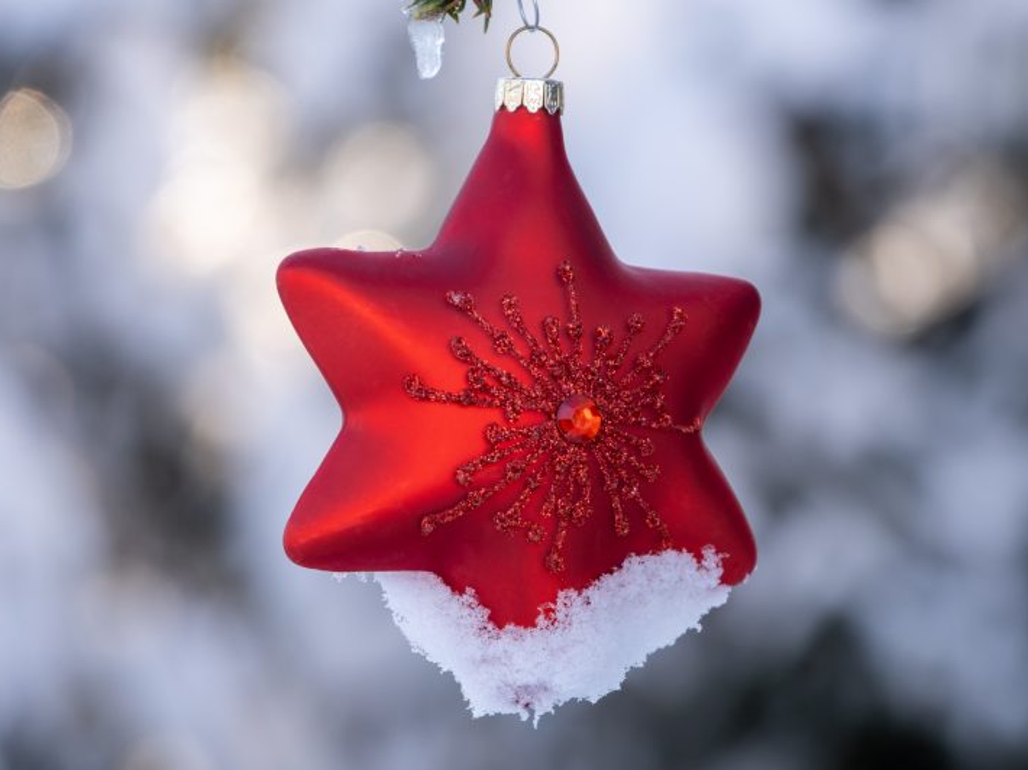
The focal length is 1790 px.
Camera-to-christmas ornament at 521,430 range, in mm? about 282 millimetres
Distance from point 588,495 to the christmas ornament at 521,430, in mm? about 16 millimetres
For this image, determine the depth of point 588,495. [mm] about 287 millimetres
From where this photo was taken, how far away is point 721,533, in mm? about 306 millimetres
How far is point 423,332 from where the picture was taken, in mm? about 278 millimetres
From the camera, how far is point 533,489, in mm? about 284 millimetres
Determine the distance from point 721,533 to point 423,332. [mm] about 65 millimetres
